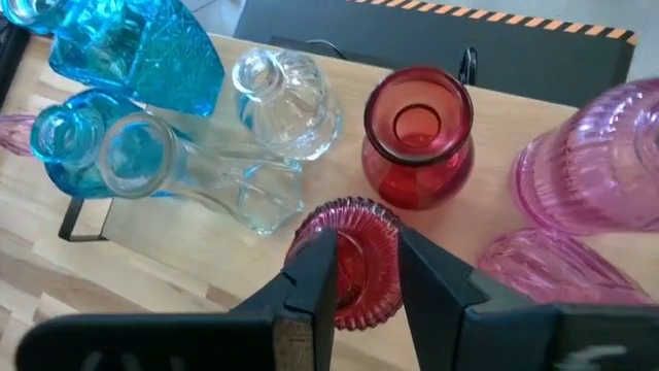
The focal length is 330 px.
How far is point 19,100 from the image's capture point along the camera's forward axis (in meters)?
0.54

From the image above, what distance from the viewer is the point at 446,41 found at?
1224 mm

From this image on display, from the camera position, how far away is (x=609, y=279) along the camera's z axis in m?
0.12

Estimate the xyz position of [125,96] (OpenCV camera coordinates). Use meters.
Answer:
(-0.134, -0.056, 0.209)

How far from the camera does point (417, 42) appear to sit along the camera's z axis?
1246mm

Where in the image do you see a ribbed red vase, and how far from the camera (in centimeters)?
(350, 262), 10.6 centimeters

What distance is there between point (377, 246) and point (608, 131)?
0.10 metres

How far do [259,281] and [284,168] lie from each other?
3.41 inches

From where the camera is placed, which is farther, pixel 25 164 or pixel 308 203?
pixel 25 164

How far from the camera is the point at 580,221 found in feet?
0.52

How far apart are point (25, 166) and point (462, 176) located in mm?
649

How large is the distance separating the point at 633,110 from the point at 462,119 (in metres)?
0.06

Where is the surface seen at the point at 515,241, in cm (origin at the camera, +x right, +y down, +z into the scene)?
(9.4, 2.9, 17.3)

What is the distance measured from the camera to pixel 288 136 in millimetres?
211

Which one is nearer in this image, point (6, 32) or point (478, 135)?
point (478, 135)

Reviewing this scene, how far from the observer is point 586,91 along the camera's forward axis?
43.08 inches

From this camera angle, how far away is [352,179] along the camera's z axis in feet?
0.79

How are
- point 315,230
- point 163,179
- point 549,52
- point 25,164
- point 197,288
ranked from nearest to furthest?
point 315,230 → point 163,179 → point 197,288 → point 25,164 → point 549,52
